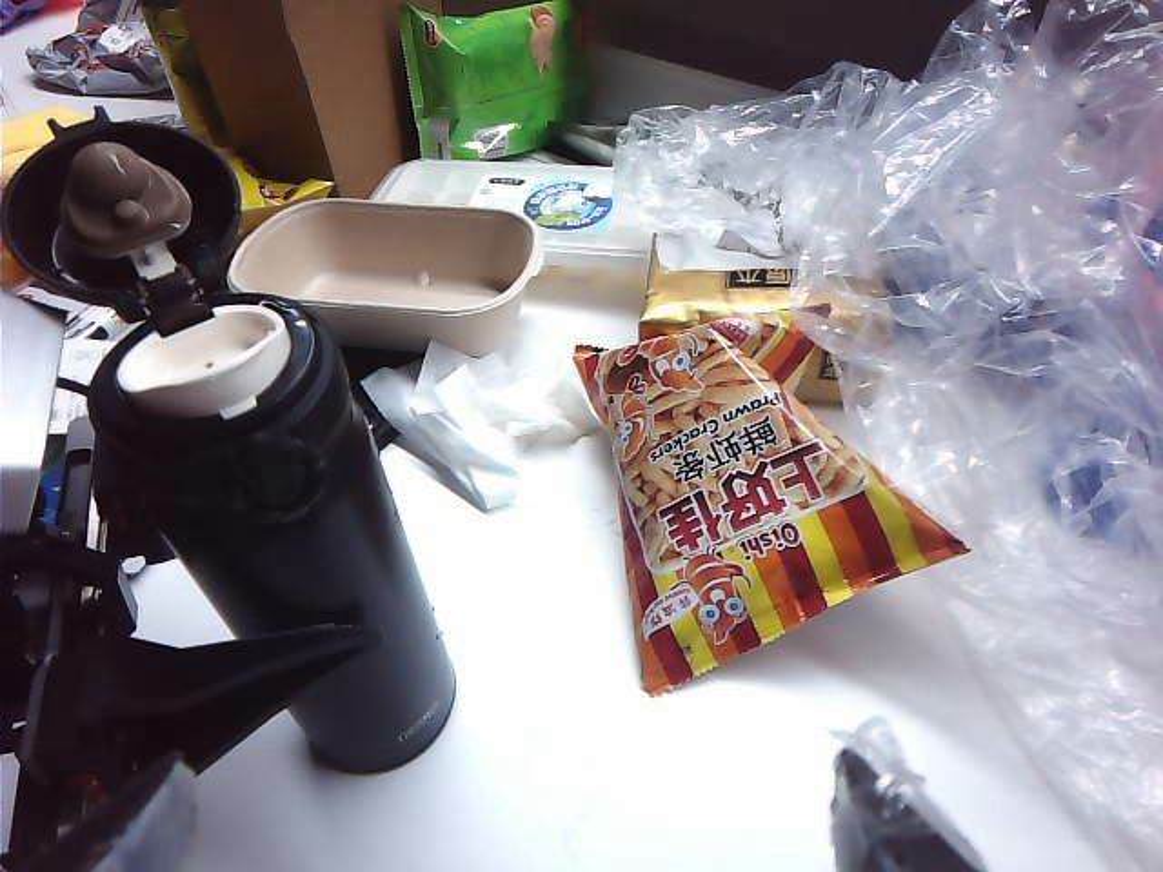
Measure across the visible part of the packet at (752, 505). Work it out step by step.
Real size ≈ 14.5 cm
Edges: (673, 335), (806, 620)
Apparent size = √((806 - 673)² + (620 - 335)²) = 315 px
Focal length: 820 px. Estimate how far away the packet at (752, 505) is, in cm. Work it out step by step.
Depth = focal length × real size / apparent size = 820 × 14.5 / 315 = 37.7 cm
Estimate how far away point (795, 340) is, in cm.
41.6
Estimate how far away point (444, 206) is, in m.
0.54
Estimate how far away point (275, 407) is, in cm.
19.7
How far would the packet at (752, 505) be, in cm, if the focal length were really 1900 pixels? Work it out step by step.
Depth = focal length × real size / apparent size = 1900 × 14.5 / 315 = 87.5 cm
